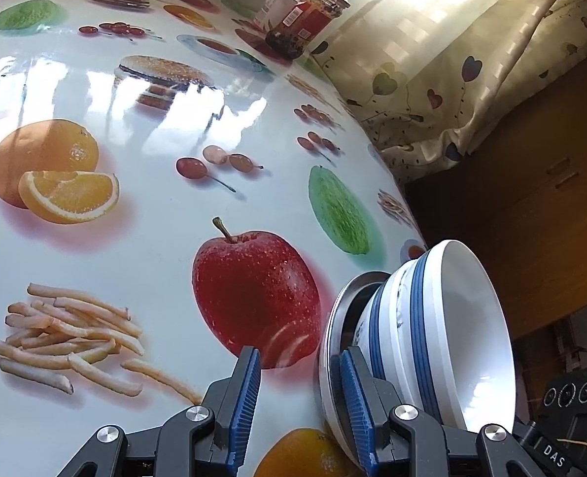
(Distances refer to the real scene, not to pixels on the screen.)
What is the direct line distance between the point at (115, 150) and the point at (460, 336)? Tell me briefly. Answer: It's about 23.0 centimeters.
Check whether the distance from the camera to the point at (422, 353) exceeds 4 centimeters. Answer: Yes.
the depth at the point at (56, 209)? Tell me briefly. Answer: 11.0 centimeters.
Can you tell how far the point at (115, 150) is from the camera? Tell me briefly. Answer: Around 14.7 centimeters.
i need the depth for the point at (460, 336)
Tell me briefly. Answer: 15.6 centimeters or so.
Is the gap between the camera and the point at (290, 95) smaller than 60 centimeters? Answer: Yes.
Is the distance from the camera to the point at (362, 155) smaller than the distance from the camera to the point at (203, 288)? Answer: No.
